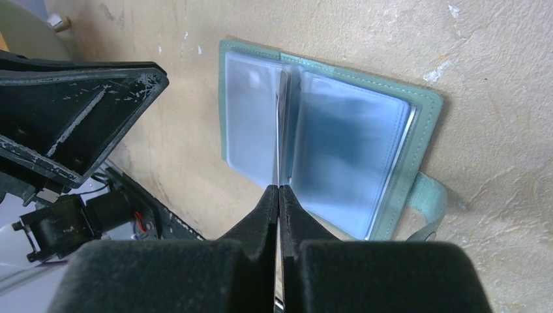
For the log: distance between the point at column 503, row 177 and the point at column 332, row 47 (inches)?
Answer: 4.2 in.
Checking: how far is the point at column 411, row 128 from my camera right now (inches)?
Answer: 5.4 in.
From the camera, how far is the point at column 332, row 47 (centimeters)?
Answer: 15.9 cm.
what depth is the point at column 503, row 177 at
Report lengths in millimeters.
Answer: 124 mm.
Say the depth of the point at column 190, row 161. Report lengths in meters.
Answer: 0.321 m.
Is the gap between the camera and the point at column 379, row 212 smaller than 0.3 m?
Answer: Yes.
